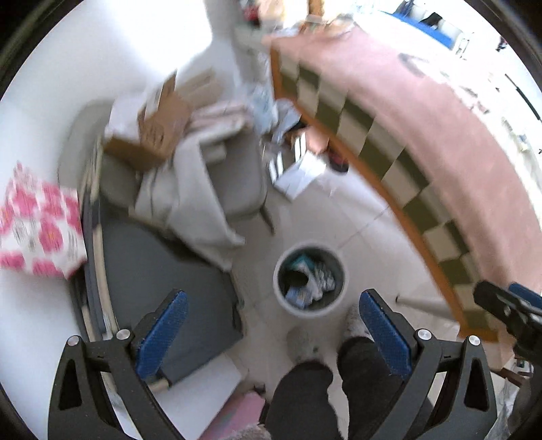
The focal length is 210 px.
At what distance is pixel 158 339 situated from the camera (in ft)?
0.24

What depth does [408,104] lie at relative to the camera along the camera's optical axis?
0.831 ft

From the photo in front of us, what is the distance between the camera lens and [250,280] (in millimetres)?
929

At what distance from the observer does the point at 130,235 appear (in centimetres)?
38.6

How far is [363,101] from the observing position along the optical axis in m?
0.27

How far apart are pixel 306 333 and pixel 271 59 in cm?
99.4

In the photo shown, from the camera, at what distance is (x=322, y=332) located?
0.82 meters

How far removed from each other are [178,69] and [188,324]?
80.1cm

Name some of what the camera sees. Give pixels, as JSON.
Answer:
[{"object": "pink-covered table", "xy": [439, 136]}]

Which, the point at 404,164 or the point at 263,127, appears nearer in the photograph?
the point at 404,164

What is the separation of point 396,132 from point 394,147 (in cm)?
4.5

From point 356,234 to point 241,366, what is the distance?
0.82 m

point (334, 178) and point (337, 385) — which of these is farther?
point (334, 178)

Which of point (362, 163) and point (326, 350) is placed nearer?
point (362, 163)

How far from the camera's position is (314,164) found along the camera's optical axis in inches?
40.43

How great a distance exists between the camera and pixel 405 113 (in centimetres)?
24.9

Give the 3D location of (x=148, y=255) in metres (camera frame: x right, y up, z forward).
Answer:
(-0.294, -0.065, 0.432)

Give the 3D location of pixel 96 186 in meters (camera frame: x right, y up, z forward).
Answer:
(-0.378, 0.089, 0.321)
